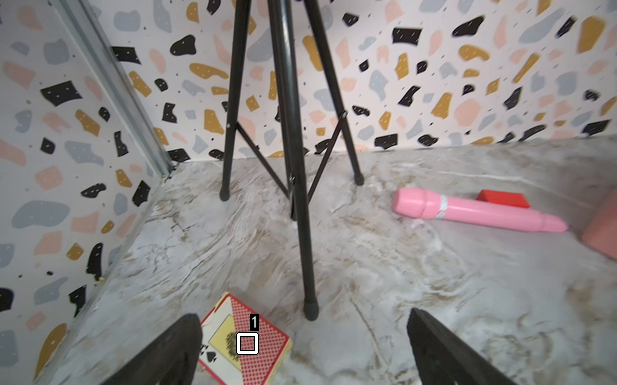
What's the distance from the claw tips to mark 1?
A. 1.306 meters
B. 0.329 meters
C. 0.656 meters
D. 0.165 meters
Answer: D
